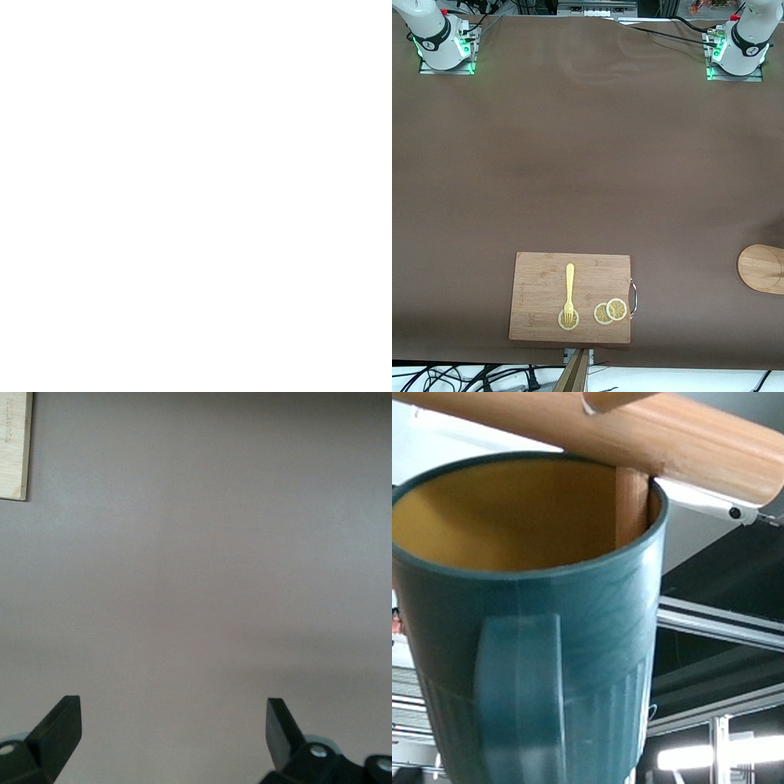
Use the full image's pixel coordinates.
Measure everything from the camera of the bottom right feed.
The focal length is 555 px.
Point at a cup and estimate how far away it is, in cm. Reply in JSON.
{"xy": [540, 617], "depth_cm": 12.8}
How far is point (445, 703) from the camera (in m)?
0.149
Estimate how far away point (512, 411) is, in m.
0.142
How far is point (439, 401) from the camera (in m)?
0.142
